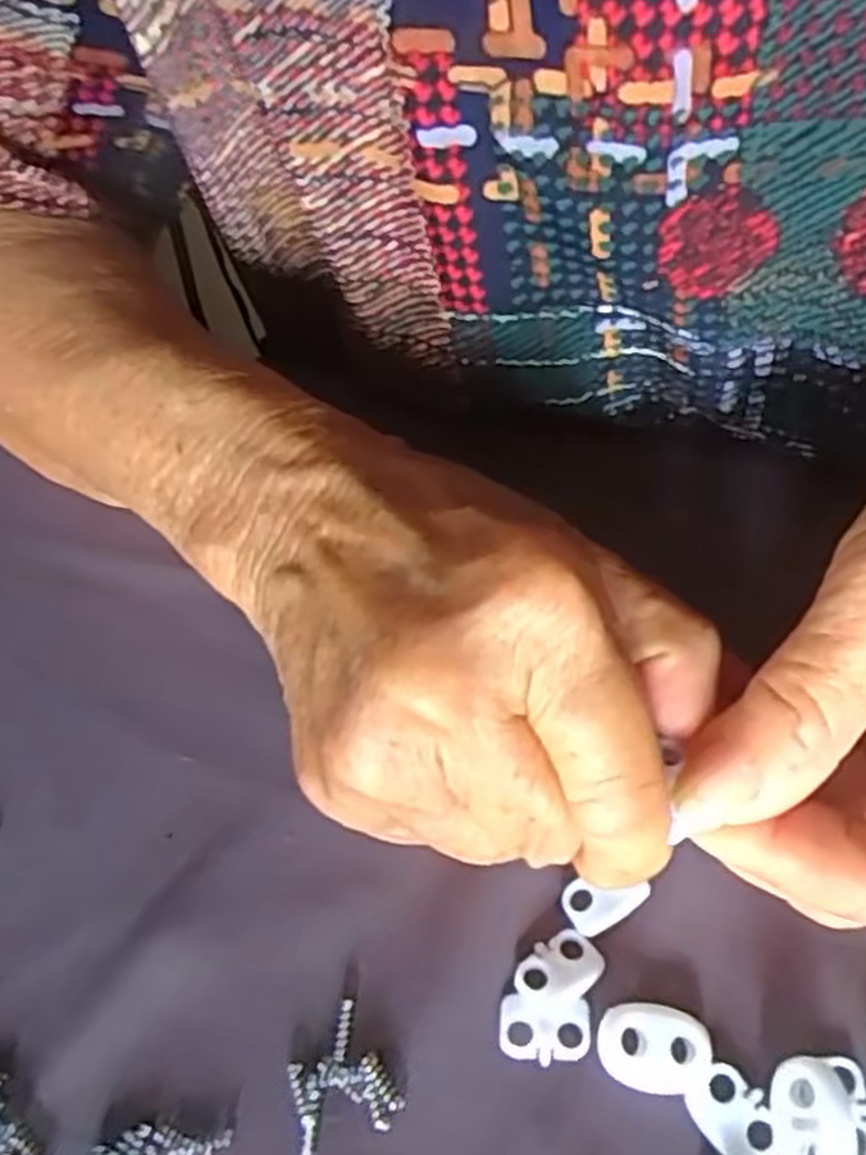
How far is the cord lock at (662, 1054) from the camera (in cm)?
17.9
